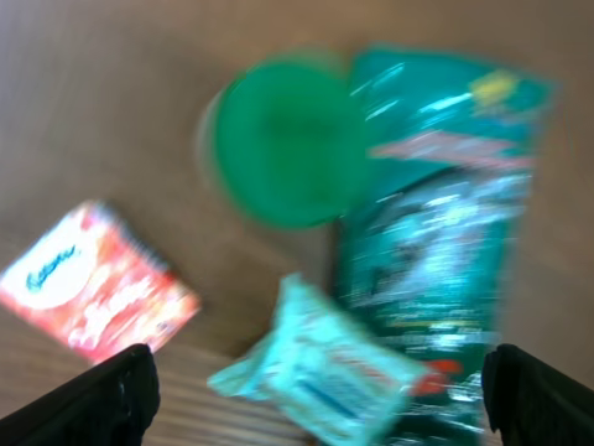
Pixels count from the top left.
Input: Please report the distance between the fingertips and the red packet at <90, 285>.
a. 0.31 m
b. 0.14 m
Output: b. 0.14 m
